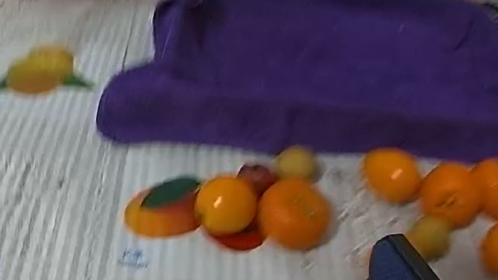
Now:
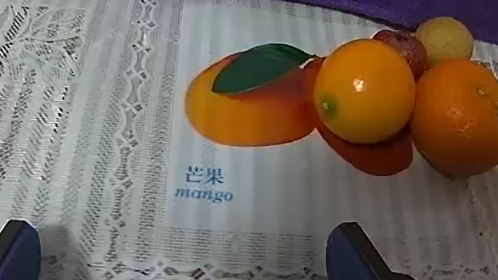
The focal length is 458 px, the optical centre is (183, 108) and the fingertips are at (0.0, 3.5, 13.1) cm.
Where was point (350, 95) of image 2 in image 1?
[212, 209]
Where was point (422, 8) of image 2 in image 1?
[283, 140]
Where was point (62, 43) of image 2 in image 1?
[55, 179]
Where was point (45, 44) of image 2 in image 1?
[46, 180]
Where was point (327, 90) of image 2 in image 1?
[201, 205]
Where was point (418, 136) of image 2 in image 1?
[262, 228]
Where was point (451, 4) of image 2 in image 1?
[307, 133]
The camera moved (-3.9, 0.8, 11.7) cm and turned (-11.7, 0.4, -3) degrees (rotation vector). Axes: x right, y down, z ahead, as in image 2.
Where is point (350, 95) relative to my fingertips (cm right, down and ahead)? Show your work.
Match in image 1: (212, 209)
Lens distortion: small
Without the rotation = (212, 209) rotated by (11.7, -0.4, 3) degrees = (205, 115)
Shift in x = 205 - 350 = -145 px
Pixels from centre = 205 - 183 = 22 px
Depth = (focal length × move right - pixels from centre × move ahead) / shift = (458 × (-3.9) - 22 × 11.7) / (-145) = (-1786.2 - 257.4) / (-145) = -2043.6 / (-145) = 14.1 cm
Right of the camera ≈ 5.4 cm
Down from the camera ≈ -0.4 cm
Offset = (right, down, depth) - fingertips = (5.4, -0.4, 14.1) - (0.0, 3.5, 13.1) = (5.4, -3.9, 1.0) cm
Is that point where the fingertips would close? no
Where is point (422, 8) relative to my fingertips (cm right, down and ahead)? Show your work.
Match in image 1: (283, 140)
Lens distortion: too large to triangulate
Depth by eye ≈ 17.3 cm
Right of the camera ≈ 10.2 cm
Down from the camera ≈ -4.3 cm
Offset = (right, down, depth) - fingertips = (10.2, -4.3, 17.3) - (0.0, 3.5, 13.1) = (10.2, -7.8, 4.2) cm
Is that point where the fingertips would close? no
